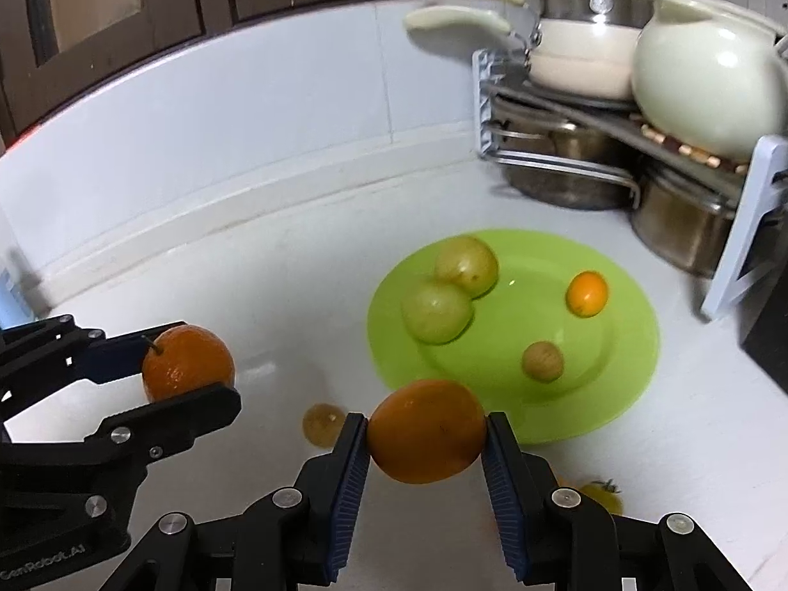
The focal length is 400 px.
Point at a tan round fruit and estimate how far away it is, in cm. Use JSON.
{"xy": [542, 361], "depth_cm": 24.4}
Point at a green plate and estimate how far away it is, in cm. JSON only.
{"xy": [609, 352], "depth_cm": 26.0}
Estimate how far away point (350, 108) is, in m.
0.45
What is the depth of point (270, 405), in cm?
26.3
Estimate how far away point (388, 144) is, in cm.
50.2
